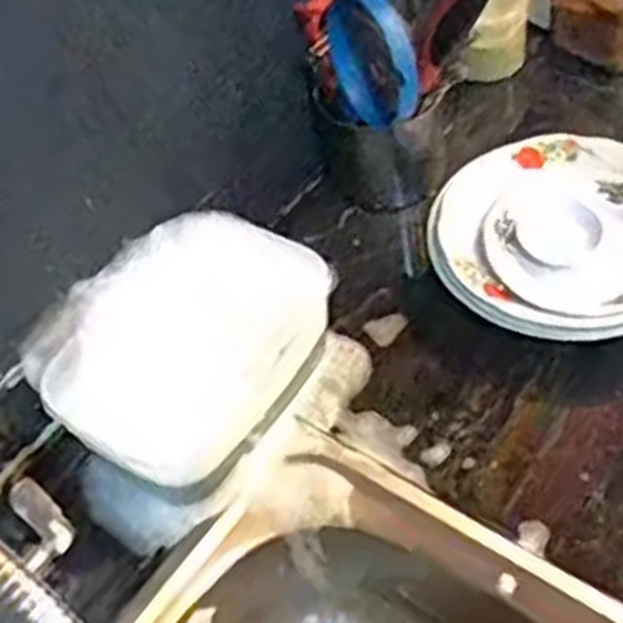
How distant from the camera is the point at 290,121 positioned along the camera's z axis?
2.707ft

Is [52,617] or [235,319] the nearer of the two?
[52,617]

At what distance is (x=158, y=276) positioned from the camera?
70.7 centimetres

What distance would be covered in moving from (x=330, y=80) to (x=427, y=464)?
318mm

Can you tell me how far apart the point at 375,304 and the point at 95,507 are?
0.849 feet

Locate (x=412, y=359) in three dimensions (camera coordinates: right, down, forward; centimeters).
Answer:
(8.0, 3.7, 76.9)

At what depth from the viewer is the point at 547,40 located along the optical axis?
976 millimetres

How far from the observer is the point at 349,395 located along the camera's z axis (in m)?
0.758

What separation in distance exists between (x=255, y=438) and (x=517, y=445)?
0.626ft

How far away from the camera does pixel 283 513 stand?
0.705 metres

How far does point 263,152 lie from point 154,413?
0.798 feet

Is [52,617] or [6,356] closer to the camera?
[52,617]

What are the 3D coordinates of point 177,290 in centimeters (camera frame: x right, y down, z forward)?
(-9.4, -1.6, 70.7)

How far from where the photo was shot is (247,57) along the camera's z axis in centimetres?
77.7

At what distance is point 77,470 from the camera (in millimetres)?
737

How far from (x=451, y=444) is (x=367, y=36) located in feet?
1.050

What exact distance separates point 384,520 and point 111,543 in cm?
19.1

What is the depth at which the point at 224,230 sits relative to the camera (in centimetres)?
72.7

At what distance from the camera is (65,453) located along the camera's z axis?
0.742 m

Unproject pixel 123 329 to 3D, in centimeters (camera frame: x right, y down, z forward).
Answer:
(-12.9, 1.0, 70.1)
